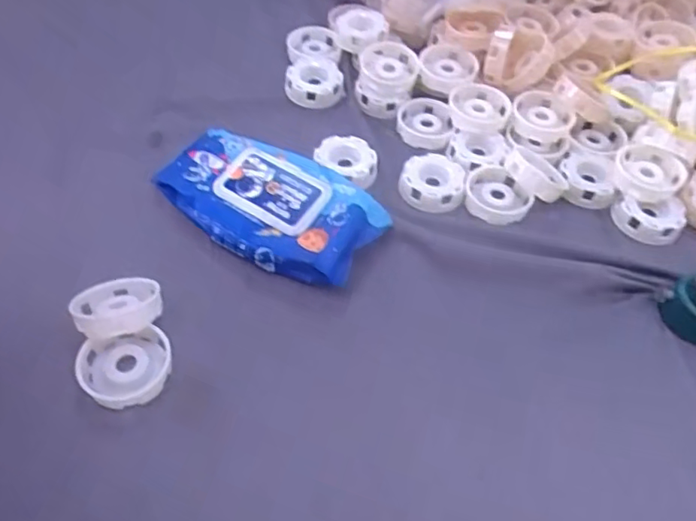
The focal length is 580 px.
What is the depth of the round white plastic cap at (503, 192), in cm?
56.0
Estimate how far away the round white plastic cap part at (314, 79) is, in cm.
64.5
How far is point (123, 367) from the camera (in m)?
0.414
